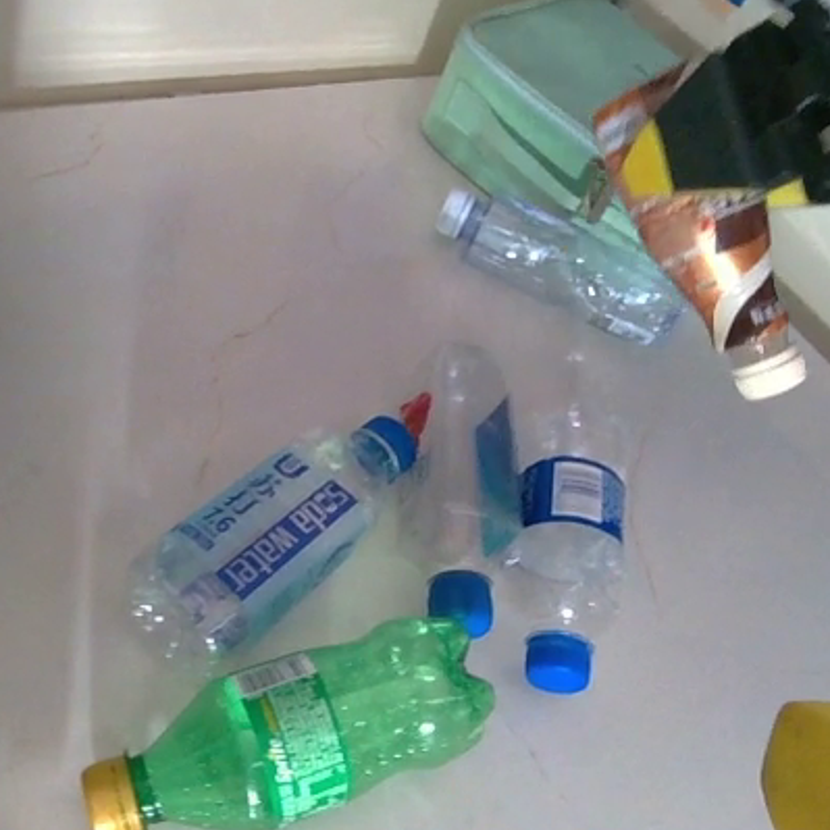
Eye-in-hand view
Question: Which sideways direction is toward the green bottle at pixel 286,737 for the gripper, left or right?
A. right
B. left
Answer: B

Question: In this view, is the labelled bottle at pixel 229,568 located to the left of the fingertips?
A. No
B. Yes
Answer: B

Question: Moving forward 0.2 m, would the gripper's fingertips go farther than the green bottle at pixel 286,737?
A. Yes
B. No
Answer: A

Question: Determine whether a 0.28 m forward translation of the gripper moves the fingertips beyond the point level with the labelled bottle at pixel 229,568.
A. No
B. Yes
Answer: B

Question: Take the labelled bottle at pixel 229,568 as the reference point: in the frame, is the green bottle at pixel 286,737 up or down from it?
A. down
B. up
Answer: A

